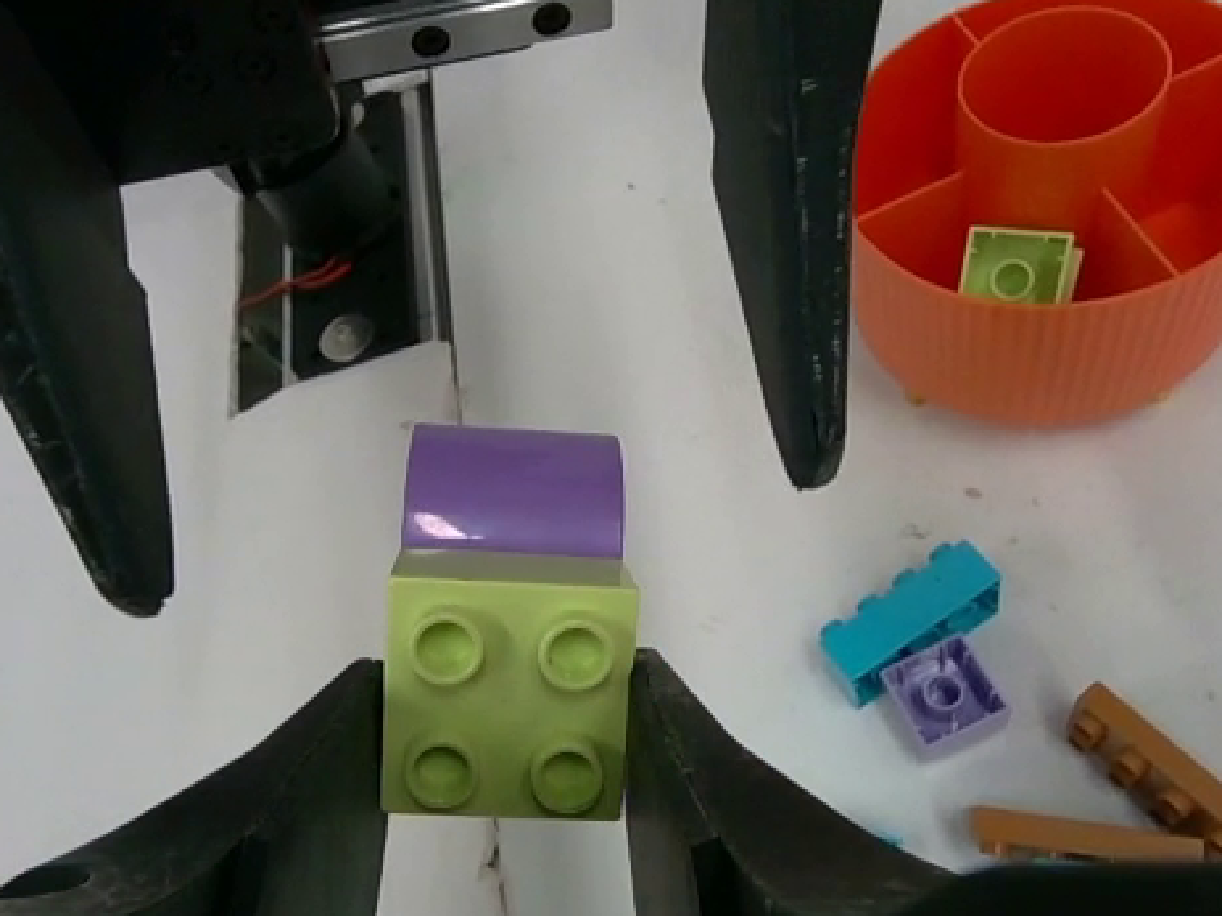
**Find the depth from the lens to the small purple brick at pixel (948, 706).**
35.0 cm

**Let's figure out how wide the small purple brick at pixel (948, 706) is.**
3.7 cm

